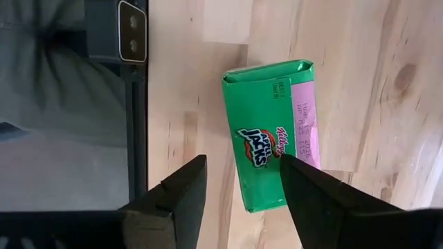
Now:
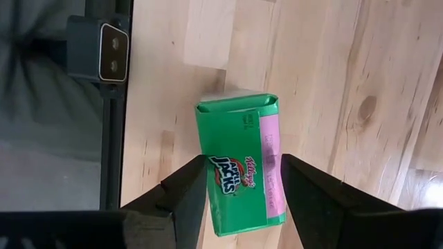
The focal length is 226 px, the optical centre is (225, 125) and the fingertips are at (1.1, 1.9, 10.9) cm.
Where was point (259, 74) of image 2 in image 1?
[283, 47]
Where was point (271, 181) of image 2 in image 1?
[305, 153]
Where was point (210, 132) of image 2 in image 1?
[238, 103]
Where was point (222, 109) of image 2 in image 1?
[251, 78]
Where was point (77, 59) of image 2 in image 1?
[97, 41]
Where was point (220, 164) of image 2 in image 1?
[251, 137]
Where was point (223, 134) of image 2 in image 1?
[252, 107]
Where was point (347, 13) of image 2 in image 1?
out of view
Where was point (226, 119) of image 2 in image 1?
[255, 88]
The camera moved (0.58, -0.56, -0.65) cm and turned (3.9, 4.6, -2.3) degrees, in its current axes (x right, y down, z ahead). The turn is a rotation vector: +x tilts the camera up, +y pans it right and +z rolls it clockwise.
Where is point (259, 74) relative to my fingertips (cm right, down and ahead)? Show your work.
Same point in image 1: (283, 47)
Lens distortion: small
With the camera's turn undone = (283, 47) rotated by (-3.9, -4.6, 2.3) degrees = (266, 67)
Parallax in x = 266 - 259 = 7 px, too small to triangulate
Depth ~ 22.4 cm
Right of the camera = (x - centre x) * depth / focal length = (259 - 225) * 22.4 / 226 = 3.4 cm
Down from the camera = (y - centre y) * depth / focal length = (74 - 125) * 22.4 / 226 = -5.1 cm
Offset = (right, down, depth) - fingertips = (3.4, -5.1, 22.4) - (1.1, 1.9, 10.9) = (2.3, -7.0, 11.5) cm
Between the fingers? no
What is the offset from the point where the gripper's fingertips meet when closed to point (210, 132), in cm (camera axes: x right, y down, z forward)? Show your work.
Same point in image 1: (238, 103)
Lens distortion: small
With the camera's turn undone = (238, 103) rotated by (-3.9, -4.6, 2.3) degrees = (220, 119)
Parallax in y = 119 - 132 = -13 px
Pixels from centre = 119 - 125 = -6 px
Depth = (focal length * move down - pixels from centre * move ahead) / parallax = (226 * (-0.56) - (-6) * (-0.65)) / (-13) = (-126.56 - 3.9) / (-13) = -130.46 / (-13) = 10.0 cm
Right of the camera = (x - centre x) * depth / focal length = (210 - 225) * 10.0 / 226 = -0.7 cm
Down from the camera = (y - centre y) * depth / focal length = (132 - 125) * 10.0 / 226 = 0.3 cm
Offset = (right, down, depth) - fingertips = (-0.7, 0.3, 10.0) - (1.1, 1.9, 10.9) = (-1.8, -1.6, -0.9) cm
Between the fingers? maybe
